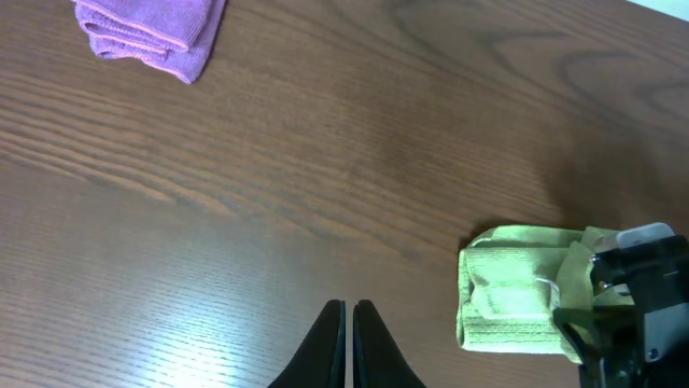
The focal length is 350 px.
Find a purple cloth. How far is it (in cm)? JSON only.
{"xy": [158, 31], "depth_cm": 29.2}
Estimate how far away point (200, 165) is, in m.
0.33
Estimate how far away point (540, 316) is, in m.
0.33
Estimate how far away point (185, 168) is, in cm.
32.9
